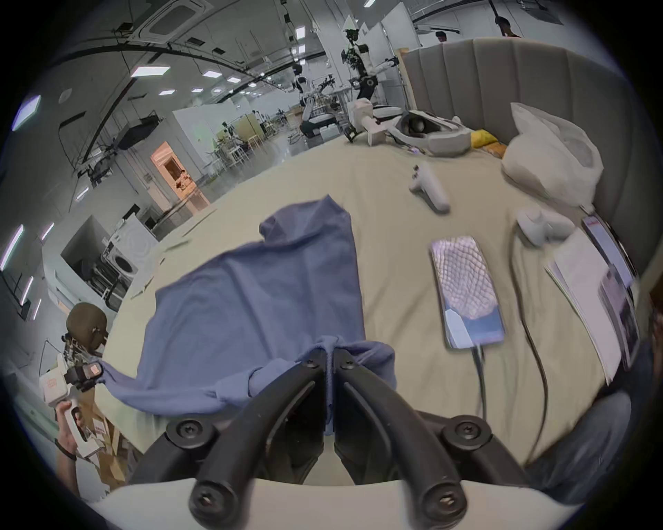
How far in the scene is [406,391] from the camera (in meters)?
0.17

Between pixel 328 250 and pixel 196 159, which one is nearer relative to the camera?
pixel 328 250

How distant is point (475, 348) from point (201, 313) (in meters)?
0.47

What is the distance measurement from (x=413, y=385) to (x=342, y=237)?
0.820 feet

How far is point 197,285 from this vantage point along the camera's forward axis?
423 millimetres

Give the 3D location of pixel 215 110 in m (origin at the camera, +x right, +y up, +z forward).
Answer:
(-3.903, 5.224, 4.448)

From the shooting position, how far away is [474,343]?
165mm

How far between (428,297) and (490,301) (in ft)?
0.27

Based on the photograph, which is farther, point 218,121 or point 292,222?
point 218,121

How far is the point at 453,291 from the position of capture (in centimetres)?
21.1

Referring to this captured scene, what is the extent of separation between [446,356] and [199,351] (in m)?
0.39

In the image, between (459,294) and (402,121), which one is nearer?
(459,294)

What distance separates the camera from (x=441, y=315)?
0.20 m

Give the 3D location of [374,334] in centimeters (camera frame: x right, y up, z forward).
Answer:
(5.1, -8.2, 22.1)

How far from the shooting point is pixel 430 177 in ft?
1.04

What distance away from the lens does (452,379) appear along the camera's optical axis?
15.6 centimetres

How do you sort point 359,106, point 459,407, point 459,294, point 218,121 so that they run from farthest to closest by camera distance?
point 218,121 > point 359,106 > point 459,294 > point 459,407

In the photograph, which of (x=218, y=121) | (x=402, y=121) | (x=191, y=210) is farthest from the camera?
(x=218, y=121)

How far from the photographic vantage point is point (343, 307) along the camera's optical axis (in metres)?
0.25

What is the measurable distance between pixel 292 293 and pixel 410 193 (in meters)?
0.30

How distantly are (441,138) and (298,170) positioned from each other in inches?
19.72

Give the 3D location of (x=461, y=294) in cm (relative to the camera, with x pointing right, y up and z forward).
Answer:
(15.8, -3.6, 20.5)

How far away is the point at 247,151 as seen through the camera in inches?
205.67
